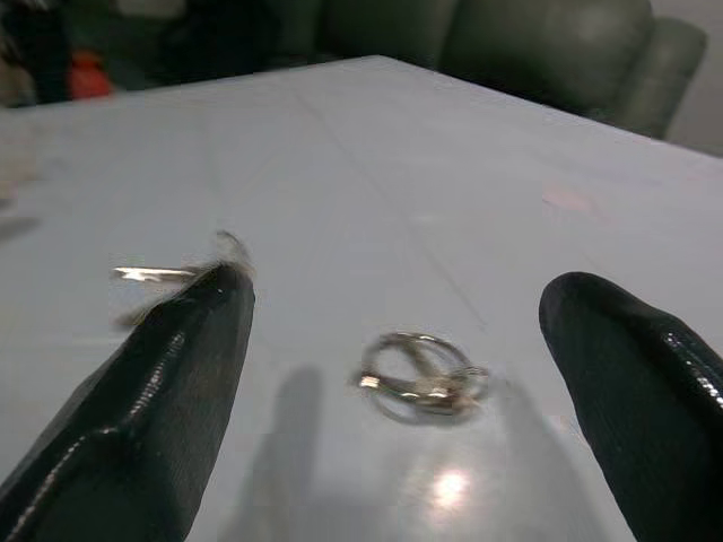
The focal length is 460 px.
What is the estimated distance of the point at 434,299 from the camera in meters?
0.222

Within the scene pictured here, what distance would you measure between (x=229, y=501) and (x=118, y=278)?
112mm

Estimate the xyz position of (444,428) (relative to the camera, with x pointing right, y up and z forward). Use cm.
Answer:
(2.9, -5.6, 15.9)

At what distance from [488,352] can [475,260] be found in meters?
0.079

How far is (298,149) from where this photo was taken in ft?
1.175

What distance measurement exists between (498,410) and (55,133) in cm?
31.6

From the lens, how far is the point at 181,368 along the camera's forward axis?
6.3 centimetres

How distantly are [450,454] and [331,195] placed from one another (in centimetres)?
19.0

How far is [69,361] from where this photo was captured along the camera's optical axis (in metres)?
0.154

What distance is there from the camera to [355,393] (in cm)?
16.6

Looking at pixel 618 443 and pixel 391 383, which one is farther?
pixel 391 383

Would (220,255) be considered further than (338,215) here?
No

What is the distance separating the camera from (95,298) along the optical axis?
0.181 metres

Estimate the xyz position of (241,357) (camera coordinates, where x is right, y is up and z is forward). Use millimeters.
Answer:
(-25, -19, 94)

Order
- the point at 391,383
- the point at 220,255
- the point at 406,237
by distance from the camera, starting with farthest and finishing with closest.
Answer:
the point at 406,237 > the point at 220,255 > the point at 391,383

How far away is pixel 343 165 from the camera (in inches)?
13.68

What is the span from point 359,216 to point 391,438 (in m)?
0.157

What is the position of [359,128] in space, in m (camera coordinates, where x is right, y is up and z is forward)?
(-0.001, 0.131, 0.436)

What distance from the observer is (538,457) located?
0.509 ft

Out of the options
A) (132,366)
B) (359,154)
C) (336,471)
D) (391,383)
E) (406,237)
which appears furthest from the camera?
(359,154)

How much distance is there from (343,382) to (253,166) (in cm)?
19.5

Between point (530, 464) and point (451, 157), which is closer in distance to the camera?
point (530, 464)

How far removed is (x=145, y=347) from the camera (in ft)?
0.210
